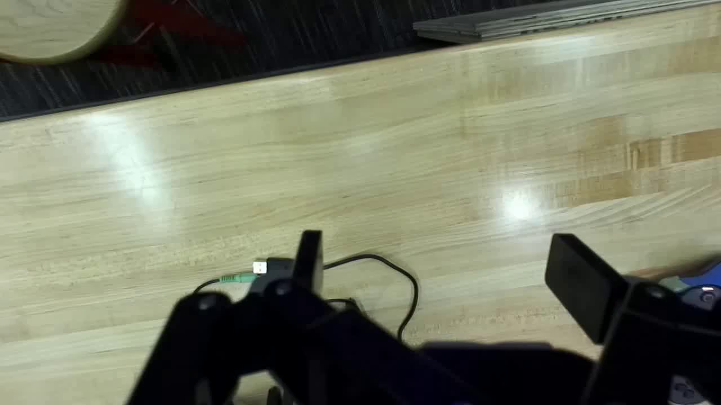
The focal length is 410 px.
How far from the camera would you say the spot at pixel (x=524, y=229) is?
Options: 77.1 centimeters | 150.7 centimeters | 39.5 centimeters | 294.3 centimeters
39.5 centimeters
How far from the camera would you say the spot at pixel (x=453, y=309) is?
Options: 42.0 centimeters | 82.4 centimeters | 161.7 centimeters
42.0 centimeters
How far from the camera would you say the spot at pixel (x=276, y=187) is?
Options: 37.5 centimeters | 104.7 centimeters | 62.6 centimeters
37.5 centimeters
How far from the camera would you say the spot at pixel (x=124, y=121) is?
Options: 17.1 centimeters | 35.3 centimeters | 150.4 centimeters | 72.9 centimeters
35.3 centimeters
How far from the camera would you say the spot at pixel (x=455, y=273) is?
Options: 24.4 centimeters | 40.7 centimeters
40.7 centimeters
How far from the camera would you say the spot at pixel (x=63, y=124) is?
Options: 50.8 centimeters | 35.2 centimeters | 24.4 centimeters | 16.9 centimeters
35.2 centimeters
